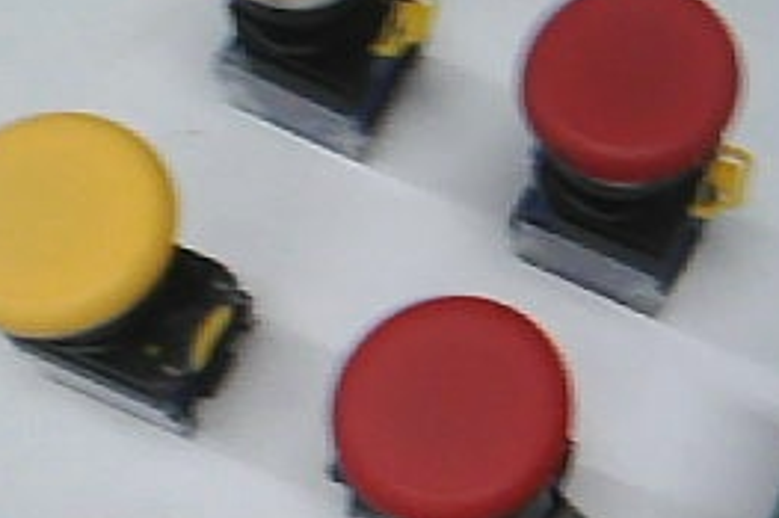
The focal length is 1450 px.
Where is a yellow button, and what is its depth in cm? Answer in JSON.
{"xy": [54, 229], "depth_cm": 23.2}
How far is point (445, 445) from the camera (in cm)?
22.4
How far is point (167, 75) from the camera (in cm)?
32.3
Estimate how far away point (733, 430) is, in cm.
30.4
